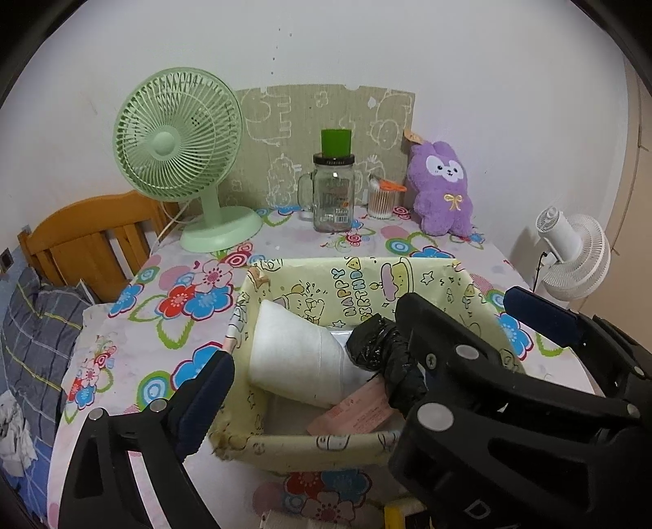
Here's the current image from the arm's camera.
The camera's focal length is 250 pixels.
<question>What's the depth of the white roll near (x=297, y=358) in this frame in cm?</question>
<answer>17.9 centimetres</answer>
<question>Roughly how far is the point at (x=431, y=313) from the white roll near (x=297, y=358) in the actual scene in cm?</question>
<answer>12.0 centimetres</answer>
<question>Are the camera and the point at (x=492, y=132) less than 30 centimetres apart? (Y/N)</question>
<answer>N</answer>
<question>Find the distance between the point at (x=447, y=112) and the camera. (in cm)</question>
<answer>42.3 centimetres</answer>
<question>What's the as-the-crow-flies distance from the point at (x=171, y=129) to the point at (x=252, y=493) in cm?</question>
<answer>40.8 centimetres</answer>
<question>What is the depth value of the point at (x=171, y=129) in cm?</question>
<answer>23.4 centimetres</answer>
<question>Estimate the distance from the camera to the point at (x=431, y=313). (in cm)</question>
<answer>8.5 centimetres</answer>
